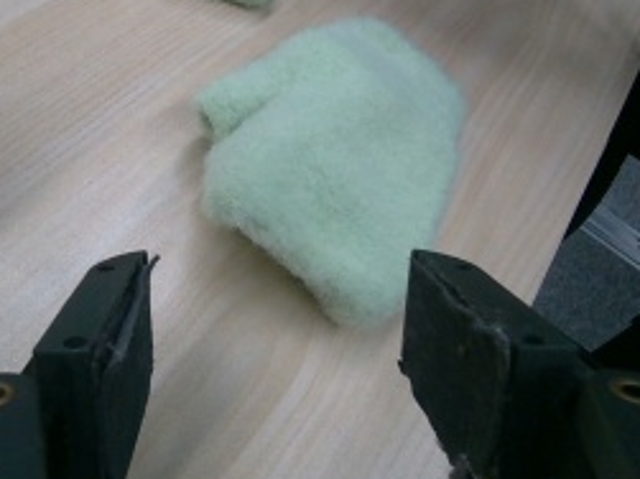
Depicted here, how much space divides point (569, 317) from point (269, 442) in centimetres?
102.9

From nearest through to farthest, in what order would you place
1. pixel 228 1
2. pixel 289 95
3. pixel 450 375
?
pixel 450 375, pixel 289 95, pixel 228 1

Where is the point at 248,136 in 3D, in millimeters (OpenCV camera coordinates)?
(-19, -27, 144)

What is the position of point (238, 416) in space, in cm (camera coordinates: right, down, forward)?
(-2.1, 4.5, 13.8)

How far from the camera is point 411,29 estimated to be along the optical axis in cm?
24.6

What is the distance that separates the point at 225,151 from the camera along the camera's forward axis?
0.468 feet

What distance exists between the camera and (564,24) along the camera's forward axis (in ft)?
0.955

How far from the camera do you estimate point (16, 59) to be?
0.534 ft

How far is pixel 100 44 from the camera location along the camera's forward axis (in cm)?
17.9

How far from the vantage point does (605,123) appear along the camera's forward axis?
10.29 inches

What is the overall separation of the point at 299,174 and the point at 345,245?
22mm

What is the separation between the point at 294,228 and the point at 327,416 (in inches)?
2.00

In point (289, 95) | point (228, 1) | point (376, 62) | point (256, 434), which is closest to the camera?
point (256, 434)

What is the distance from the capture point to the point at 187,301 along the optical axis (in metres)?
0.147

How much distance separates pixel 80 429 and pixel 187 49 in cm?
15.8

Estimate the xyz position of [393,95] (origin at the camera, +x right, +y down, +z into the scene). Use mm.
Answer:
(22, -43, 173)

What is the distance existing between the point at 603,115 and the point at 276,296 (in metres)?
0.185

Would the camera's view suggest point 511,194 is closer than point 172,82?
No

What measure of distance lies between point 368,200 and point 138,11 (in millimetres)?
112

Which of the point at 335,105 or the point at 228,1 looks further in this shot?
the point at 228,1

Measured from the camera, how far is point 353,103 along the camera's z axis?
0.163 metres

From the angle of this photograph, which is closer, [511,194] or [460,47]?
[511,194]

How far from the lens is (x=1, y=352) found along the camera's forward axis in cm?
12.2
